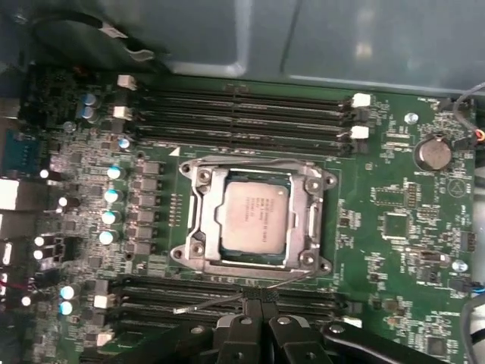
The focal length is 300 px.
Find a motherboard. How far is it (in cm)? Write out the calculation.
Location: (198, 189)
Edge pixels: (40, 214), (472, 230)
Apparent size = √((472 − 40)² + (230 − 214)²) = 432 px
Actual size ≈ 28.7 cm
Depth = focal length × actual size / apparent size = 300 × 28.7 / 432 = 19.9 cm
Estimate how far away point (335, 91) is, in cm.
20.2
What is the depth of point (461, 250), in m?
0.194
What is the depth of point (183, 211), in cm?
19.8
